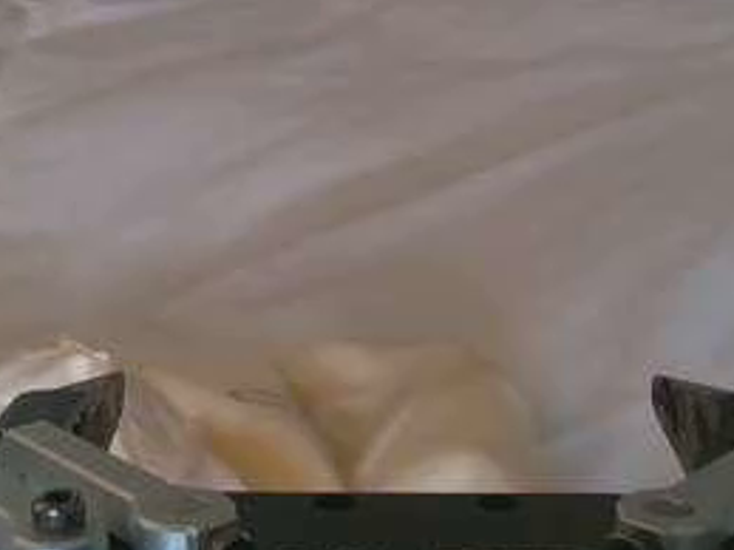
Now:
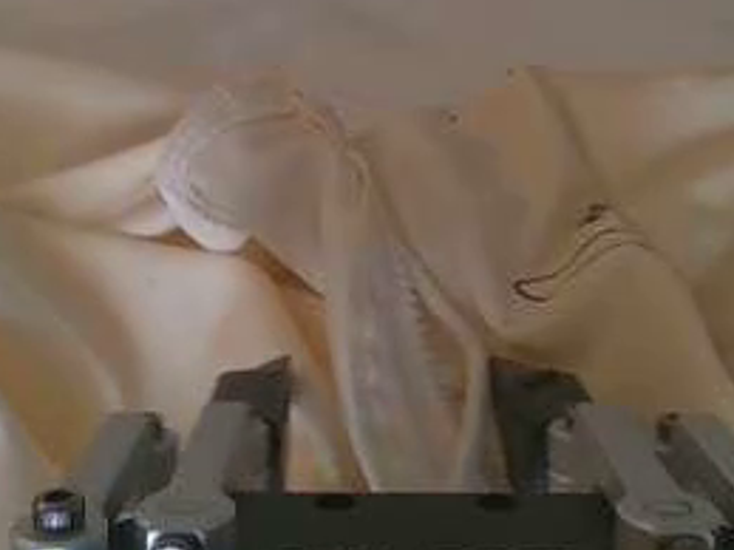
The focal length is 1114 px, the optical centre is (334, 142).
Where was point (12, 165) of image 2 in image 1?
out of view
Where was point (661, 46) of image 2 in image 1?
[343, 338]
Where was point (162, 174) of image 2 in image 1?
out of view
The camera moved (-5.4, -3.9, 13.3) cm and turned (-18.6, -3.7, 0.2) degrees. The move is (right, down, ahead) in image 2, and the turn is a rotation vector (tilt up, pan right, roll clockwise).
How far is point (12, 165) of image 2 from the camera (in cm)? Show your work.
Match in image 1: out of view, so can't triangulate
Depth ≈ 32.0 cm
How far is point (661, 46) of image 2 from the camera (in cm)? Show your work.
Match in image 1: (343, 338)
Lens distortion: small
With the camera's turn undone = (343, 338) rotated by (18.6, 3.7, -0.2) degrees = (416, -27)
Disparity in x = 416 - 661 = -245 px
Pixels from centre = 416 - 334 = 82 px
Depth = (focal length × move right - pixels from centre × move ahead) / disparity = (1114 × (-5.4) - 82 × 13.3) / (-245) = (-6015.6 - 1090.6) / (-245) = -7106.2 / (-245) = 29.0 cm
